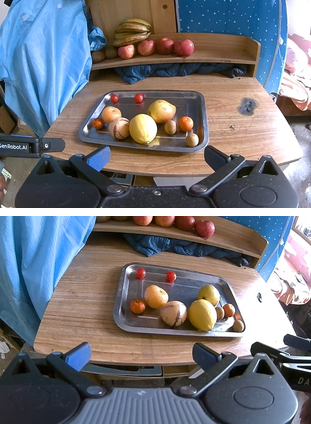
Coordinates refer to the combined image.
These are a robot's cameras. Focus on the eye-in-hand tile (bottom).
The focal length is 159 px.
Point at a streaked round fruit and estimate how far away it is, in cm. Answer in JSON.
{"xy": [174, 313], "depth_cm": 27.9}
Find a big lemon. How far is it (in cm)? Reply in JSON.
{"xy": [202, 314], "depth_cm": 27.6}
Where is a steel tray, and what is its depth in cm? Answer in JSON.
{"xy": [122, 316], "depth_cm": 30.1}
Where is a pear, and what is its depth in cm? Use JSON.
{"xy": [209, 295], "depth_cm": 31.1}
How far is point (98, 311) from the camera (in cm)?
30.5
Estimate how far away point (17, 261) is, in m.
0.265
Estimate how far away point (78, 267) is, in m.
0.388
